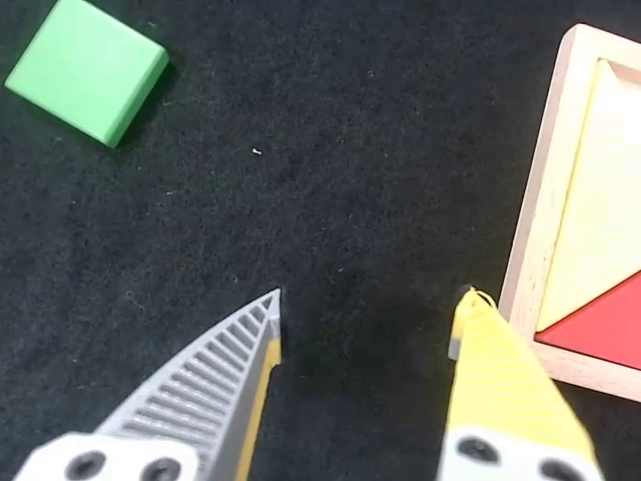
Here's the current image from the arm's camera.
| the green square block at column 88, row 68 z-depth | 5.6in |
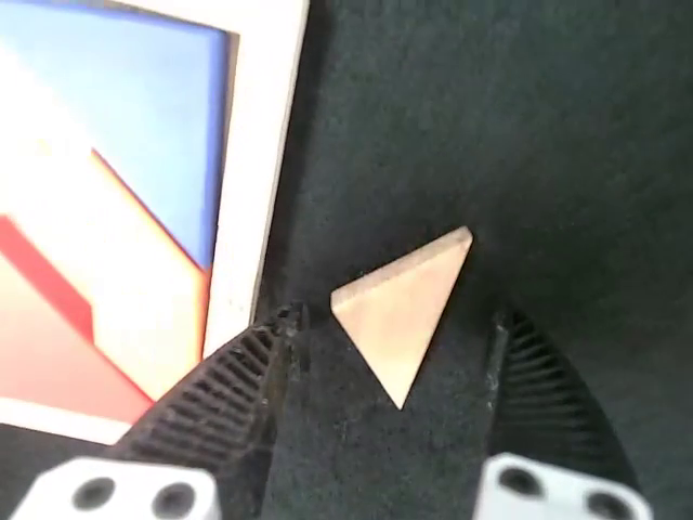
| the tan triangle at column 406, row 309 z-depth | 4.5in |
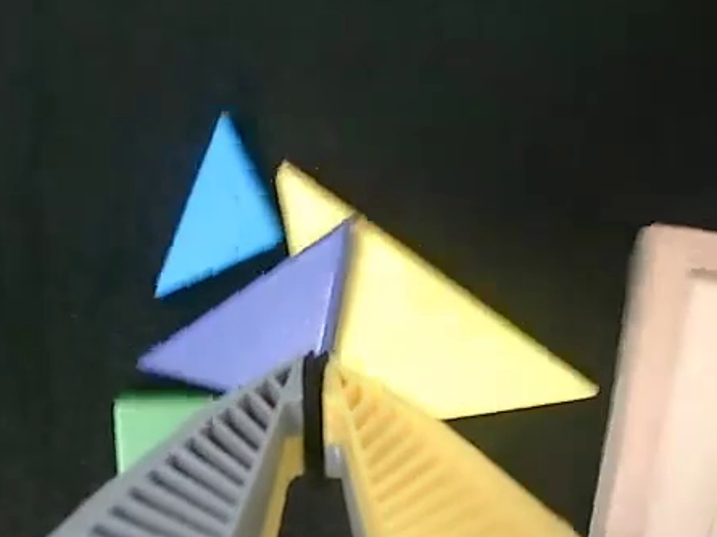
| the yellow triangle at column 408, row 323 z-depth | 7.1in |
